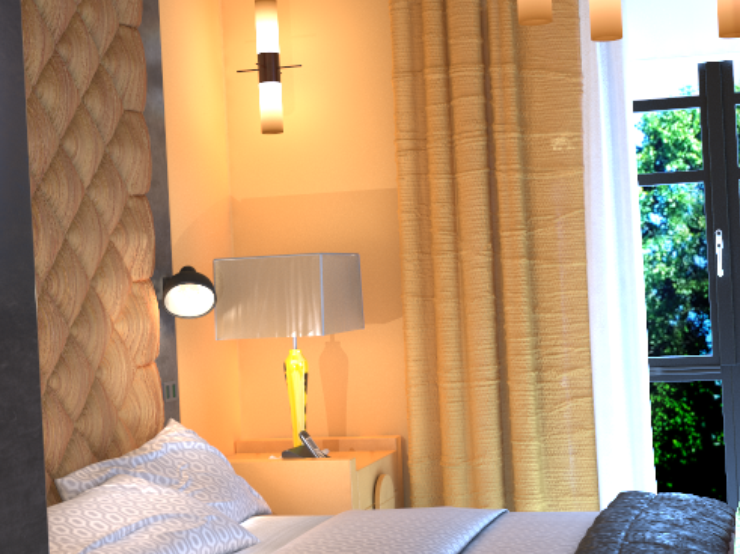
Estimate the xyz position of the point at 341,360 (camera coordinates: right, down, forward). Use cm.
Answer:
(-12, 34, 550)

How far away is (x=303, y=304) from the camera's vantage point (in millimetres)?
4805

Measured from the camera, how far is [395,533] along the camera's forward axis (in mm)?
3700

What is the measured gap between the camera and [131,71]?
4592mm

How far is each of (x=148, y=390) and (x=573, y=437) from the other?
162 centimetres

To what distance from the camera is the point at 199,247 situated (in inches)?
209

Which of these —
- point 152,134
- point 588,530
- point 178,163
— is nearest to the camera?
point 588,530

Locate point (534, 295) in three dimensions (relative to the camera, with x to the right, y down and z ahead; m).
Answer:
(0.63, 0.07, 5.12)

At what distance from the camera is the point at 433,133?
5.14 m

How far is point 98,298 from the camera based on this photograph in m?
4.33

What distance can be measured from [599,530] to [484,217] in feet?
5.82

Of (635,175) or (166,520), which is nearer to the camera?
(166,520)

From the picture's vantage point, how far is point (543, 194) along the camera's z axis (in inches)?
200

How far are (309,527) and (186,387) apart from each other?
1008 millimetres

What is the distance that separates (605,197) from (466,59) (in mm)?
750

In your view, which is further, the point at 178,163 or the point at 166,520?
the point at 178,163

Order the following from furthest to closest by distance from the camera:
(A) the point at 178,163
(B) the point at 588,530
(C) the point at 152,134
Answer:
(A) the point at 178,163
(C) the point at 152,134
(B) the point at 588,530

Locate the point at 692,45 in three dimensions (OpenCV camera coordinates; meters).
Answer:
(1.29, -0.93, 5.29)

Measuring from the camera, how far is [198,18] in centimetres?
541

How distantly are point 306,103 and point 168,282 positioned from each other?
1164 mm

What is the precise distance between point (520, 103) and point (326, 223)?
3.16ft

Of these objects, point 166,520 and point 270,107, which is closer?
point 166,520

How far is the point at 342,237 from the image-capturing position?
216 inches
